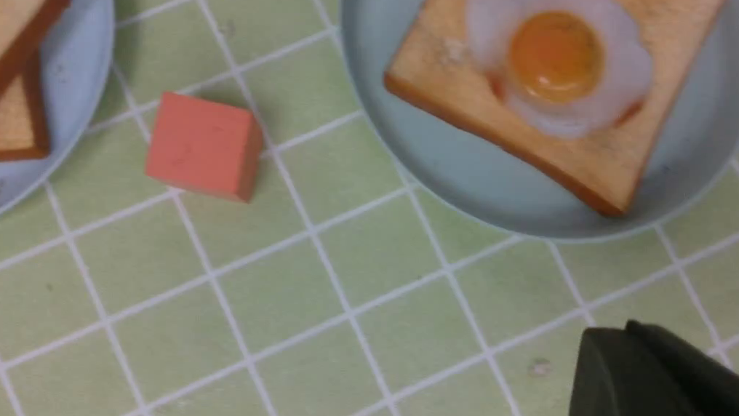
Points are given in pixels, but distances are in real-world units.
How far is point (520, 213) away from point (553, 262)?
1.11 inches

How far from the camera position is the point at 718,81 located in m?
0.32

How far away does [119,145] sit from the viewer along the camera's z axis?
29.9 cm

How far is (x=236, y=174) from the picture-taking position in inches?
10.41

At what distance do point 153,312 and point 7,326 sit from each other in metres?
0.06

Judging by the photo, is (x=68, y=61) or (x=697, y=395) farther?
(x=68, y=61)

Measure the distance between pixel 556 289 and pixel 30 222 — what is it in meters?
0.24

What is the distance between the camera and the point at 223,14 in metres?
0.31

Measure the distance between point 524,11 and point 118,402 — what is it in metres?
0.24

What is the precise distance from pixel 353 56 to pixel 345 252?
0.09 metres

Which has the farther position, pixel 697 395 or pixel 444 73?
pixel 444 73

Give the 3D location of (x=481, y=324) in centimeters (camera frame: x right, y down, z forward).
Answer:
(5.0, 5.2, 29.2)

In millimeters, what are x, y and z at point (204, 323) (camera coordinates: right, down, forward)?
(-72, 50, 287)

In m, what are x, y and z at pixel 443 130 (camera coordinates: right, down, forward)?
(0.034, -0.036, 0.303)

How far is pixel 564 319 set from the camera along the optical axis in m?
0.29

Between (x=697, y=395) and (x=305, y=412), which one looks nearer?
(x=697, y=395)

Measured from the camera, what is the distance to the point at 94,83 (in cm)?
29.1

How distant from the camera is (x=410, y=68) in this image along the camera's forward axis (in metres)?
0.29

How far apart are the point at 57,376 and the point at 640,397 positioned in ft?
0.84

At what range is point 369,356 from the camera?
0.943 feet

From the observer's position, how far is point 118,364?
282 millimetres
